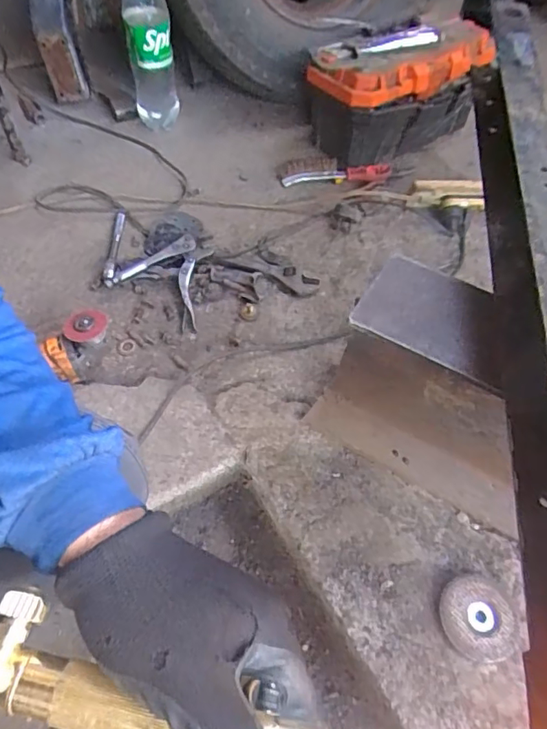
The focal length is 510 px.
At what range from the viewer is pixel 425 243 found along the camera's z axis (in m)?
1.029

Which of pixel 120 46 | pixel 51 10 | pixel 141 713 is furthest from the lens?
pixel 120 46

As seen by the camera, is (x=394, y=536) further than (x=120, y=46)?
No

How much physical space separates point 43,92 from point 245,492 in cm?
101.4

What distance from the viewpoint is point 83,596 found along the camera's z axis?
241 millimetres

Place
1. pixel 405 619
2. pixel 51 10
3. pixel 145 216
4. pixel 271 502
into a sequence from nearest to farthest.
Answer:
1. pixel 405 619
2. pixel 271 502
3. pixel 145 216
4. pixel 51 10

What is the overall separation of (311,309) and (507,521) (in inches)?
17.44

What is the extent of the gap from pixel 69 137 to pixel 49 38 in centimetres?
19.4

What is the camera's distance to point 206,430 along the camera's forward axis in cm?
73.6

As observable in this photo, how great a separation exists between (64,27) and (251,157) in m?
0.486

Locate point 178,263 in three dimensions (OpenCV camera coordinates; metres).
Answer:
(-0.169, -0.179, 0.913)

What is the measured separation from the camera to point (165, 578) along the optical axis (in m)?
0.243

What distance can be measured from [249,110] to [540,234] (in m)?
0.961

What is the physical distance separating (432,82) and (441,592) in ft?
3.325

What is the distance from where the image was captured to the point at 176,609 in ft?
0.769

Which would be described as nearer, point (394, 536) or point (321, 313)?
point (394, 536)

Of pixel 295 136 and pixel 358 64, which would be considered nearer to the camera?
pixel 358 64

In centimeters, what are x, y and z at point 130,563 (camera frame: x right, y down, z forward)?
(-6.8, 9.5, 24.4)

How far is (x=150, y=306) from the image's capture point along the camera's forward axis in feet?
2.897

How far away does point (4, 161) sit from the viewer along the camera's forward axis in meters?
1.083

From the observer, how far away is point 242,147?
1.170m

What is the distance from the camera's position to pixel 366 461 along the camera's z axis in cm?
71.7

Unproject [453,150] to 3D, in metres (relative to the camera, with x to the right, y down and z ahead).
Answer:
(0.420, -0.498, 1.200)
